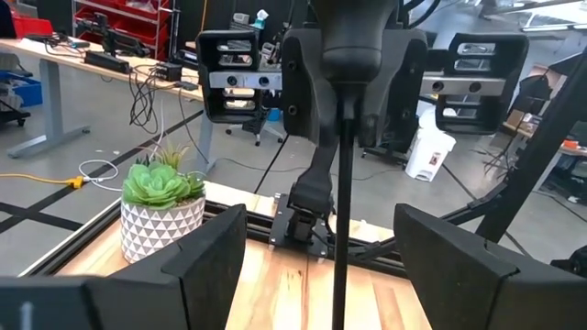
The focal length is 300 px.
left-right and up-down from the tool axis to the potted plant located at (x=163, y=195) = 21 cm left, 14 cm down
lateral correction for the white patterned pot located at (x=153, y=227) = 23 cm left
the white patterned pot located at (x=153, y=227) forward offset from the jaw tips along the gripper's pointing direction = 30 cm
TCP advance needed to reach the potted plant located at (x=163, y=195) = 31 cm
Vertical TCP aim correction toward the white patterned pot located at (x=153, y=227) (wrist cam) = down
